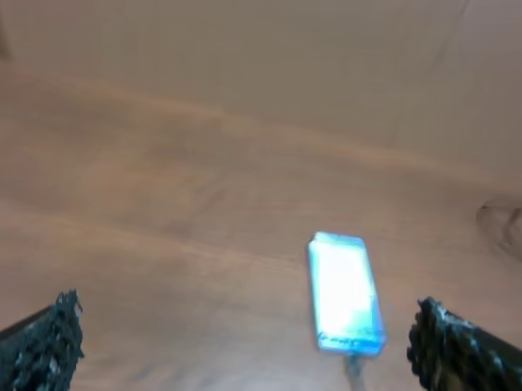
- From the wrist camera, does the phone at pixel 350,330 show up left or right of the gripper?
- Right
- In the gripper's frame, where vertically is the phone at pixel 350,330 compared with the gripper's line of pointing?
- Down: 0.240 m
